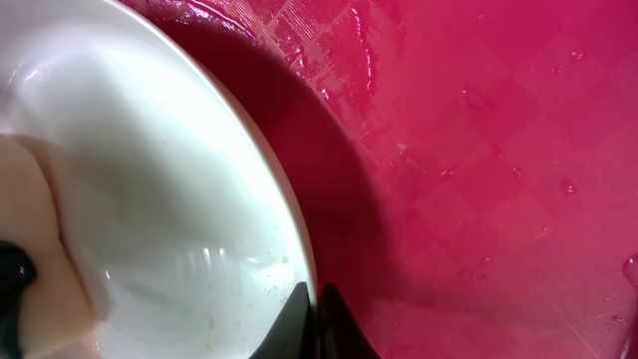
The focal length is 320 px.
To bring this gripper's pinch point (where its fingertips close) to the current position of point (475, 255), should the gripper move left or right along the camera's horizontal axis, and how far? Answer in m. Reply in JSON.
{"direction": "right", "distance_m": 0.043}

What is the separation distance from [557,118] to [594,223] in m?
0.03

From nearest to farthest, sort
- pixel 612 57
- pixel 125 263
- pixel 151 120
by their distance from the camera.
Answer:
pixel 612 57 < pixel 151 120 < pixel 125 263

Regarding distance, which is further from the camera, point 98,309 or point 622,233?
point 98,309

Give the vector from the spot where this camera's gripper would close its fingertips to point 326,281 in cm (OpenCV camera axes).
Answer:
(0.4, -0.2, 0.9)

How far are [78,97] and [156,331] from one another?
96 millimetres

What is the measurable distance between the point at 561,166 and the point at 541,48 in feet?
0.09

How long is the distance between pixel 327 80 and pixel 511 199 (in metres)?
0.06

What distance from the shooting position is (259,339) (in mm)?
114

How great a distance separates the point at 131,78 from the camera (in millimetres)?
102

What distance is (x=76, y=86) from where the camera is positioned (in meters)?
0.11

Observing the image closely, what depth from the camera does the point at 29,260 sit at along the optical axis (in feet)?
0.43

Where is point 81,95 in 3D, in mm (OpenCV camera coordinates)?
(-83, -29, 113)

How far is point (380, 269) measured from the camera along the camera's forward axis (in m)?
0.10

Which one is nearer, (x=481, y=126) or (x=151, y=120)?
(x=481, y=126)

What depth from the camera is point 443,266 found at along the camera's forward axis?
0.09 m

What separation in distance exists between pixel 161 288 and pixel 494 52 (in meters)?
0.13

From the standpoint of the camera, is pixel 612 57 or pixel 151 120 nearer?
pixel 612 57

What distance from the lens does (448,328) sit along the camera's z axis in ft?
0.31

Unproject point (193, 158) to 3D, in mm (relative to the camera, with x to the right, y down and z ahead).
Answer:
(-38, -6, 102)

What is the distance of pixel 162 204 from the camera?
0.369ft

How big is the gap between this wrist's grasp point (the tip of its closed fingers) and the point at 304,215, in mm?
24

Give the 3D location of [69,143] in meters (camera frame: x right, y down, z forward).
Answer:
(-0.094, -0.013, 0.123)

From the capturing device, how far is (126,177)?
0.379 ft

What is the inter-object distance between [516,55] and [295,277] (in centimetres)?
8.3

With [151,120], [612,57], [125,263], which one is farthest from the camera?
[125,263]

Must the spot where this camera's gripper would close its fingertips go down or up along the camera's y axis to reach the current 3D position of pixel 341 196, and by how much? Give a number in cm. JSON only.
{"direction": "up", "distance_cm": 2.9}
